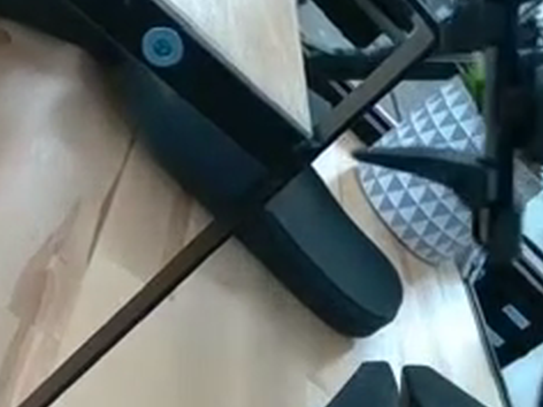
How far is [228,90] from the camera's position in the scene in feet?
0.507

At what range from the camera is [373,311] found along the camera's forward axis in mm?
443

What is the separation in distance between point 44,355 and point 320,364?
178 millimetres

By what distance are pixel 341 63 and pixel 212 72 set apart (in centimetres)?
61.5

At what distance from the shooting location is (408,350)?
48.9cm

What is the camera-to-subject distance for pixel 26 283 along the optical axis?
28.6 cm

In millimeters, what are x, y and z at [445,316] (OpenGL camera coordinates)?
(140, -91, -585)

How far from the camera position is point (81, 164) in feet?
1.187

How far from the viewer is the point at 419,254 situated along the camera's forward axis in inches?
24.73

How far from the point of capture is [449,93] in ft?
2.101

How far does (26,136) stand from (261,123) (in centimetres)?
21.5

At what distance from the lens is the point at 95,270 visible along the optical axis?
31.8cm

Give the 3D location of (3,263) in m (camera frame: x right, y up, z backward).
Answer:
(-0.099, -0.023, -0.284)

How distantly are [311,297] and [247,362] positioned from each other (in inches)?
3.38

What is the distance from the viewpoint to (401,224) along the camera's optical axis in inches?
24.40

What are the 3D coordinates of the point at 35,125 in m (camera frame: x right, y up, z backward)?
(-0.108, 0.035, -0.356)

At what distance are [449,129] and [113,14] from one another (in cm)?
50.3
